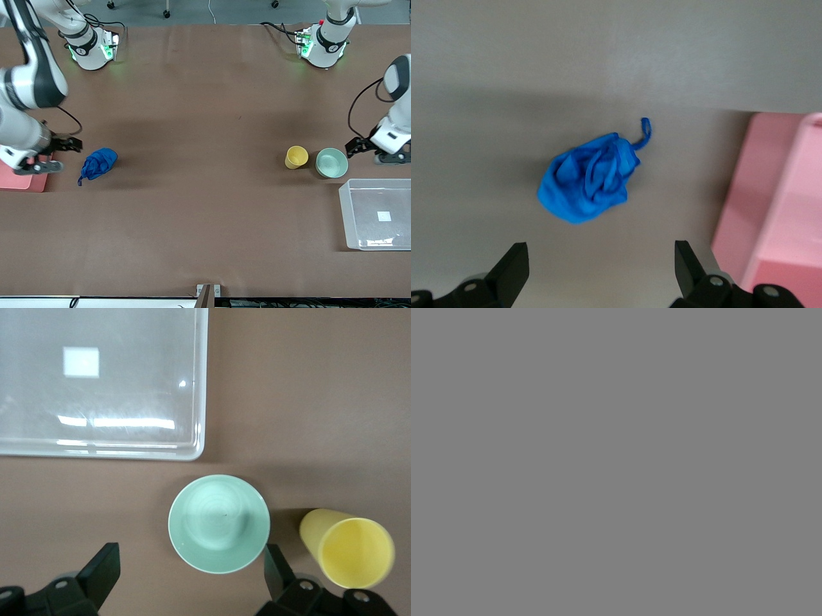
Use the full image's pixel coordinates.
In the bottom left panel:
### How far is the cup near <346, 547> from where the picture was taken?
approx. 0.303 metres

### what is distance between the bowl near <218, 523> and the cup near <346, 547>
approx. 0.161 metres

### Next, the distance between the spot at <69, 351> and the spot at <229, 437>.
approx. 0.236 metres

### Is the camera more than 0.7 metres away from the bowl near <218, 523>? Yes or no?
no

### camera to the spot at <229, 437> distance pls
approx. 0.328 metres

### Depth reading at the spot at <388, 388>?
approx. 0.326 metres

